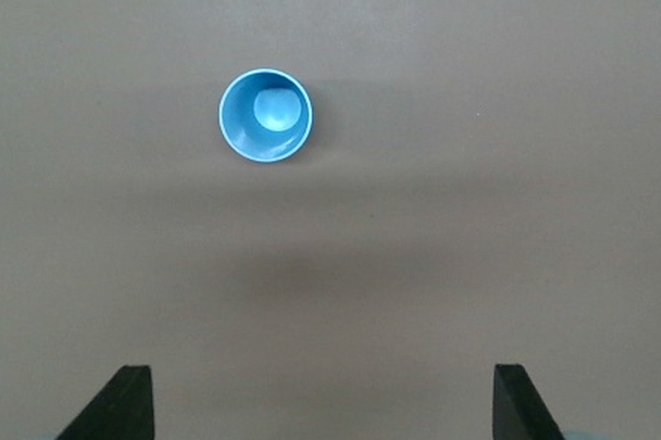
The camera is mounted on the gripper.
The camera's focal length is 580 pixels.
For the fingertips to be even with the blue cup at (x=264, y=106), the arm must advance 0.429m.
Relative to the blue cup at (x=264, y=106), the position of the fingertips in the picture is lower.
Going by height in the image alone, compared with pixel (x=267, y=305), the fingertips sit lower.
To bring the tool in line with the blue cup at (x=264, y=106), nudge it left.
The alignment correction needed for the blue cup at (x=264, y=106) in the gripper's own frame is 0.088m to the left and 0.077m up.
